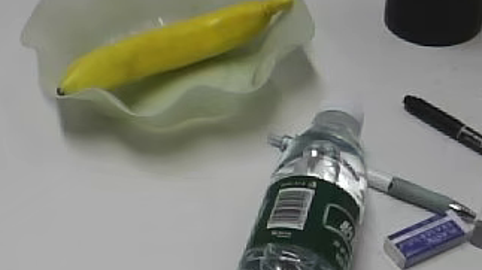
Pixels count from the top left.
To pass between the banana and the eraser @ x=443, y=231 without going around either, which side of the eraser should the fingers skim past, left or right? left
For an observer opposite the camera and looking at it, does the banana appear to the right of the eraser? yes
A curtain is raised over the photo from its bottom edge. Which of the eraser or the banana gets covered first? the eraser
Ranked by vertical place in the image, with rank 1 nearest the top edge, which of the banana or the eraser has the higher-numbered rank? the eraser
